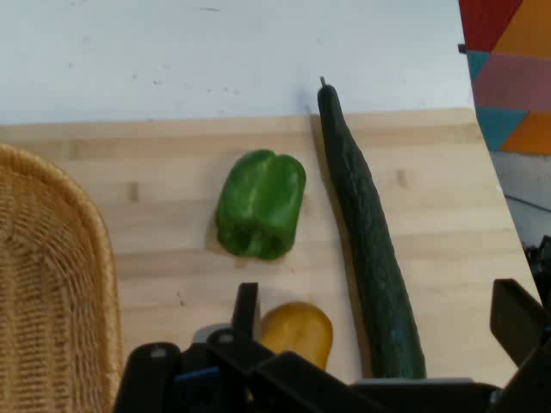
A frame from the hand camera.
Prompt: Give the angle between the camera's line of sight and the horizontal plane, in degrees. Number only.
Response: 58

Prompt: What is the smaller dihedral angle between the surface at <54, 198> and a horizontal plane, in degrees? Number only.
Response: 79

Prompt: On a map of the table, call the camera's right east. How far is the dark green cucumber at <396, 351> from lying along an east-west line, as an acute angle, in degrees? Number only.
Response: 82

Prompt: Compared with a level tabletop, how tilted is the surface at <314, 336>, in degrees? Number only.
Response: 14

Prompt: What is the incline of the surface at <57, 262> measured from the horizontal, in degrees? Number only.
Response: 20

